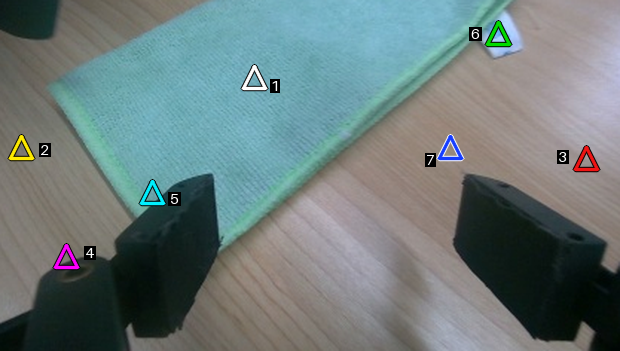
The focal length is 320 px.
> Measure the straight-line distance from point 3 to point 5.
7.7 inches
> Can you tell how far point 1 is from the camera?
6.5 inches
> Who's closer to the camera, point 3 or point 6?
point 3
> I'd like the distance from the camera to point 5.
5.4 inches
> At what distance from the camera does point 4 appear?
5.0 inches
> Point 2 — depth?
5.9 inches
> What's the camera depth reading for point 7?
6.0 inches
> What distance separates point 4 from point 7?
6.7 inches
